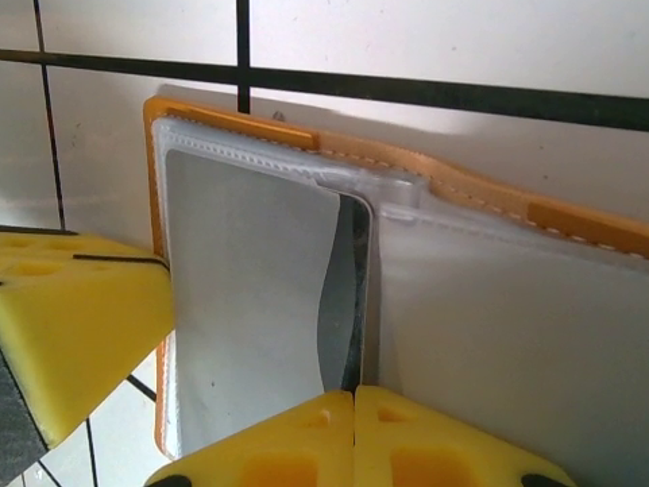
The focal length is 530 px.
offset fingertips→the card at [346, 285], gripper frame, all three axes
Tell me briefly. I'd say 0.1 inches to the left, 0.8 inches up and 0.4 inches forward.
